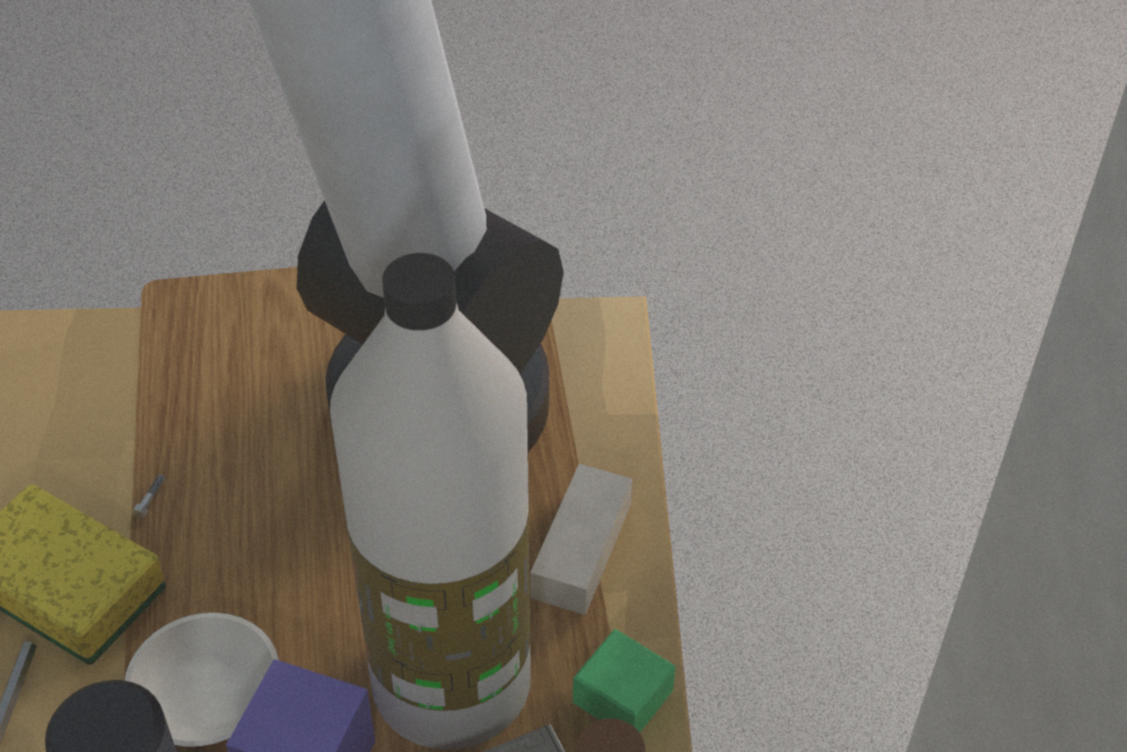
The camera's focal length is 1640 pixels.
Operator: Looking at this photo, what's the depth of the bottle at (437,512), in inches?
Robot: 28.4
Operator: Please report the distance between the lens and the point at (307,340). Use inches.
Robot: 42.3
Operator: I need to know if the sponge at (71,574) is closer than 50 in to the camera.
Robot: Yep.
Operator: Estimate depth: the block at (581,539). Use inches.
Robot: 36.9
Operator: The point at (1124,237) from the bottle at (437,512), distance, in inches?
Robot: 20.3
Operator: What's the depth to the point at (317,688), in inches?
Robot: 33.1
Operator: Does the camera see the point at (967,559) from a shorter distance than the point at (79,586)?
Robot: Nope.
